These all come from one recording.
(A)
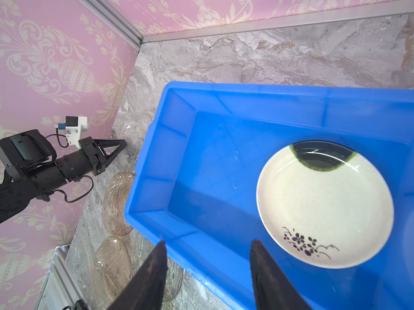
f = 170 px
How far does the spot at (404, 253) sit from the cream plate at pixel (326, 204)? 7.7 centimeters
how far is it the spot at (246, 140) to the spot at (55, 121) 55.5 centimeters
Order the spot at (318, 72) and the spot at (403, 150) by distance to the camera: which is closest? the spot at (403, 150)
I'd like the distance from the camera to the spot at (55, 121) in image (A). 50.5 centimeters
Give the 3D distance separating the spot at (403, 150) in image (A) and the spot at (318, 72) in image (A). 15.2 centimeters
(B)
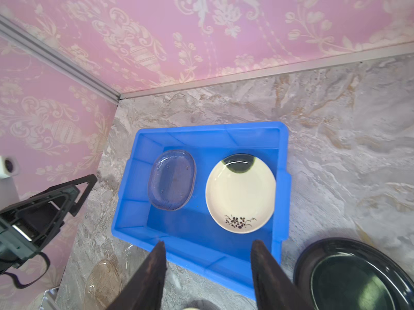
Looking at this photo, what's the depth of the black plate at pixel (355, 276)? 26.3 centimeters
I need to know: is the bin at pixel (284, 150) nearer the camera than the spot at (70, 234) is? yes
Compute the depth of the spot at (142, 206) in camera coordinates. 46.7 centimeters
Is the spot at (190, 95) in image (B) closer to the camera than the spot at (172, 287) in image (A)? no
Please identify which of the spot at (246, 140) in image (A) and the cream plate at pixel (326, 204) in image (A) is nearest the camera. the cream plate at pixel (326, 204) in image (A)
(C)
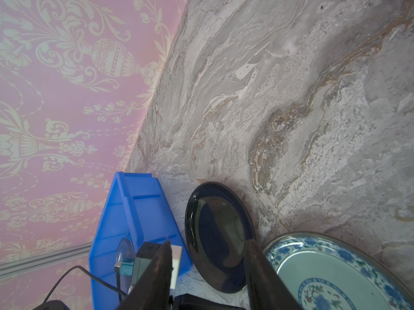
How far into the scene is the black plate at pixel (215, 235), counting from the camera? 29.0 centimeters
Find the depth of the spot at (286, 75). 22.1 centimeters
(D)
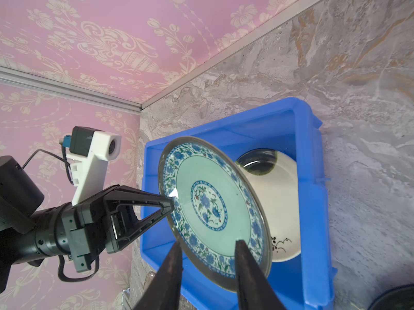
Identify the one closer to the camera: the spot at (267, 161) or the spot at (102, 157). the spot at (102, 157)
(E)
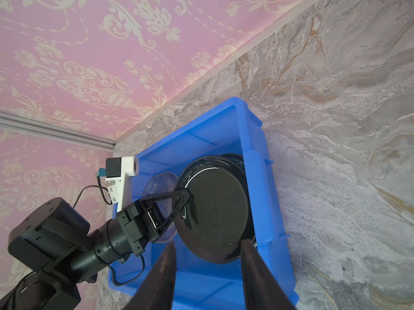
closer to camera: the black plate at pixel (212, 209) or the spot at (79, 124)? the black plate at pixel (212, 209)
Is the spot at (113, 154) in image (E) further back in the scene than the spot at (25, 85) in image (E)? yes
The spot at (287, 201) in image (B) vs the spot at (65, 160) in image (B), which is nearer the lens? the spot at (287, 201) in image (B)
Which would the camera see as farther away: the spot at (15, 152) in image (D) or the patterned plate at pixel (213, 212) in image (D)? the spot at (15, 152) in image (D)
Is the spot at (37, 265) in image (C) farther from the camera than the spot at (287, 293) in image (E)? yes
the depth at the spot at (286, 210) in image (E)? 25.5 centimeters
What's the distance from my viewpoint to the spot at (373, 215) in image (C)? 16.0 centimeters
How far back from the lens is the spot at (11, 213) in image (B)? 21.6 centimeters
